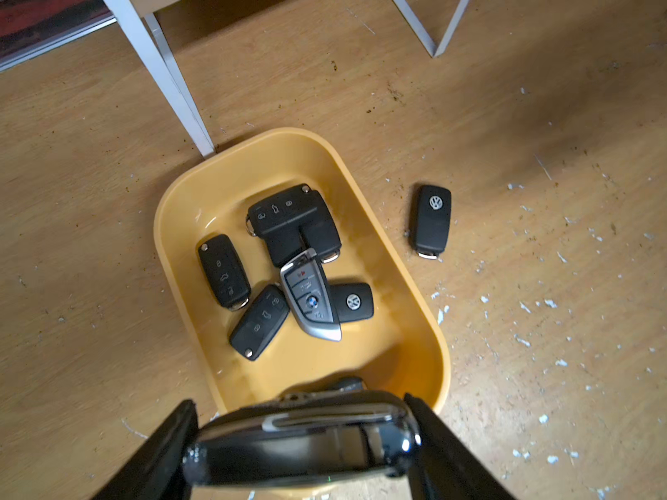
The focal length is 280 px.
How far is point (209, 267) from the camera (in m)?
0.265
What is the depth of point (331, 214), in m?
0.285
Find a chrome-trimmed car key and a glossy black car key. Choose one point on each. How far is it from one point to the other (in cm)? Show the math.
Chrome-trimmed car key: at (303, 278), depth ≈ 24.9 cm
Glossy black car key: at (431, 217), depth ≈ 27.2 cm
Gap in the image plane ≈ 13.5 cm
Depth gap = 27.2 - 24.9 = 2.3 cm
Total distance = sqrt(gap in the image plane^2 + depth gap^2) = sqrt(13.5^2 + 2.3^2) = 13.7 cm
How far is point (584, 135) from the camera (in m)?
0.303
